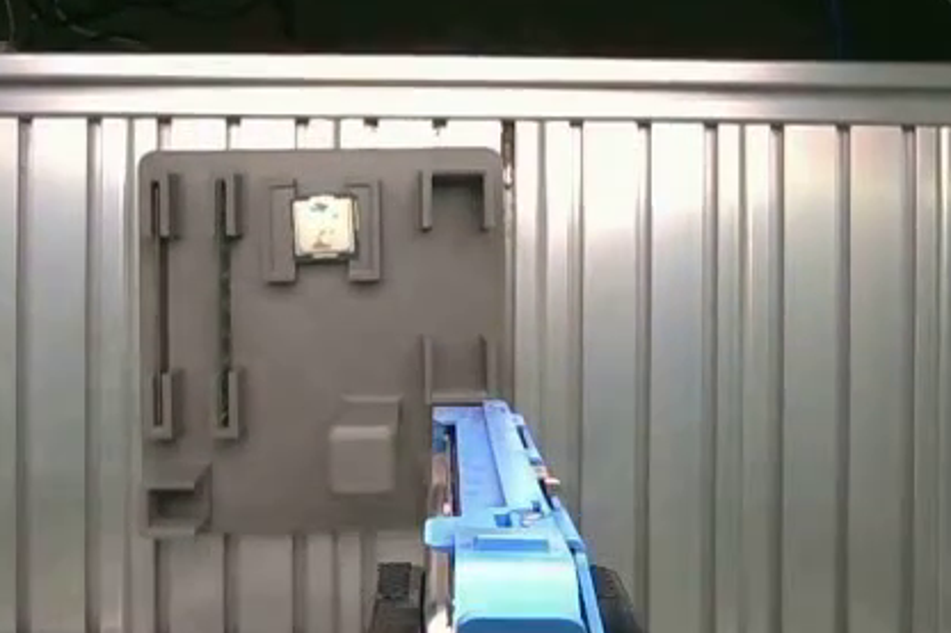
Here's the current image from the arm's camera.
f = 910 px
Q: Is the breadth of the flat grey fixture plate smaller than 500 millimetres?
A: yep
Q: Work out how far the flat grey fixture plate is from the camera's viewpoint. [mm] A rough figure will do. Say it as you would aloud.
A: five hundred fifteen millimetres
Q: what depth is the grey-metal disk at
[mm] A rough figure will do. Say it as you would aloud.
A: five hundred four millimetres
